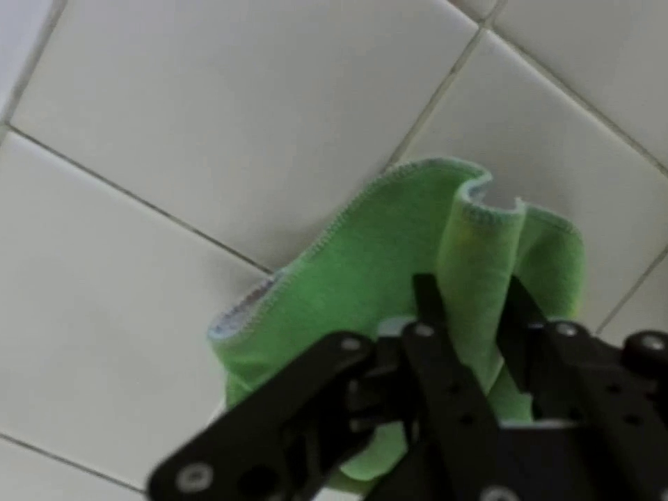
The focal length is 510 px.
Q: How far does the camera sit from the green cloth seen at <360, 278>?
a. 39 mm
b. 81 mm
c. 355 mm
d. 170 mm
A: d.
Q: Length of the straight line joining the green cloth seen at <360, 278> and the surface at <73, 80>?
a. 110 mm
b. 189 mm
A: a.
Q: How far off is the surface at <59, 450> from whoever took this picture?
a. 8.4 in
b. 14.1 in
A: a.
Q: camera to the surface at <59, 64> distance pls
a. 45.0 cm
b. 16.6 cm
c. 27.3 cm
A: b.
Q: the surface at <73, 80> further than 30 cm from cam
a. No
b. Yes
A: a.
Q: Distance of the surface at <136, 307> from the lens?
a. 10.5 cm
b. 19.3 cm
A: b.
